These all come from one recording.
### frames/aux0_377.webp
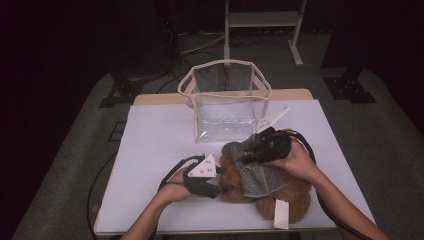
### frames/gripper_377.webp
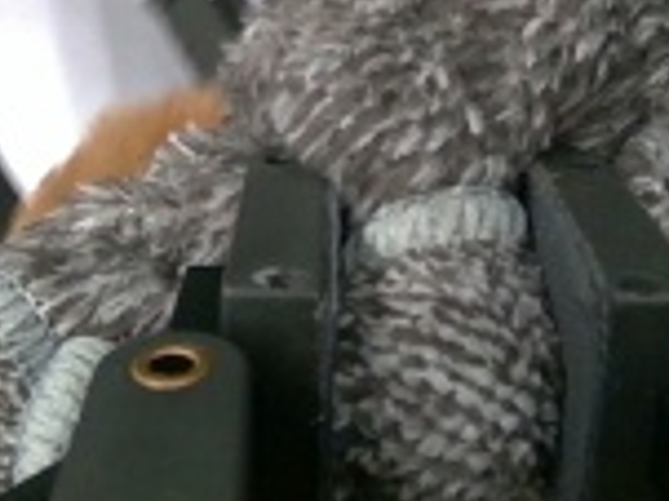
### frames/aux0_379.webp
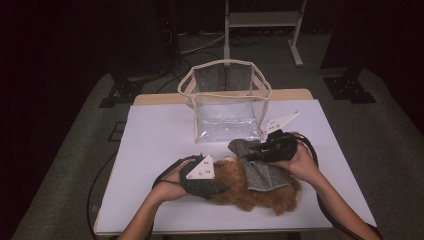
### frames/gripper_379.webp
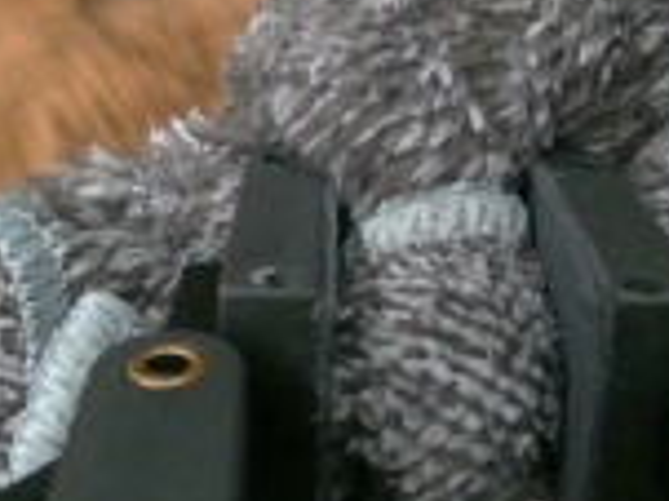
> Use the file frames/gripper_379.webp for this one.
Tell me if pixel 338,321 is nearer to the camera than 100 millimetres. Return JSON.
{"estimate": true}
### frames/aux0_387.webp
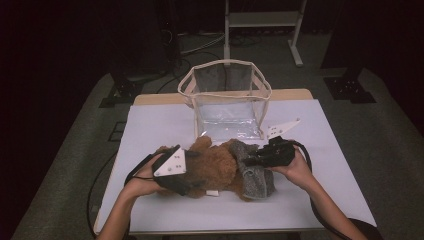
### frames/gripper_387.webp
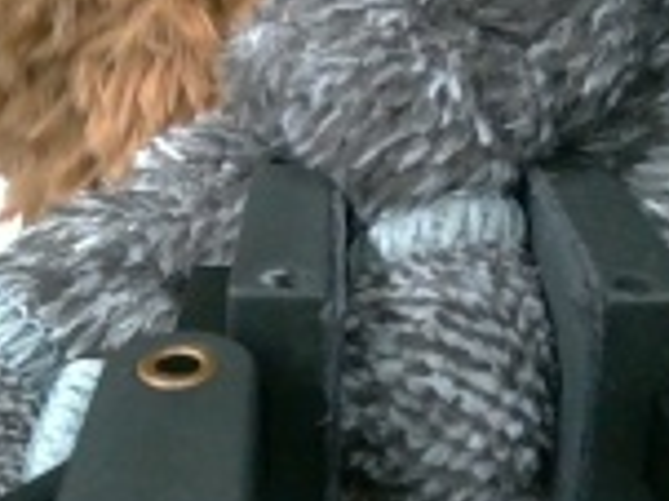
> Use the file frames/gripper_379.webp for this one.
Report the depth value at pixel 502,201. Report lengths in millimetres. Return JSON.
{"estimate_mm": 91}
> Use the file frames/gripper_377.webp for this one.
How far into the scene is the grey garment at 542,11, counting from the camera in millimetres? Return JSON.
{"estimate_mm": 94}
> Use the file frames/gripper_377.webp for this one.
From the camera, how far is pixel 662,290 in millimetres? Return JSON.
{"estimate_mm": 75}
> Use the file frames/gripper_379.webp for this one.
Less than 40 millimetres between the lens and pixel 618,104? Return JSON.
{"estimate": false}
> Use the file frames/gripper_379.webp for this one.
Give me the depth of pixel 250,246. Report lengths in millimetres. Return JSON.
{"estimate_mm": 81}
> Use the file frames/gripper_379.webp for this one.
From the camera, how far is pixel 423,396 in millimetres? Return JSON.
{"estimate_mm": 81}
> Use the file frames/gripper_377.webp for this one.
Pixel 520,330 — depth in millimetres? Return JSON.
{"estimate_mm": 85}
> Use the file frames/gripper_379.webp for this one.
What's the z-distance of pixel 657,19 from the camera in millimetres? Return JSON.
{"estimate_mm": 95}
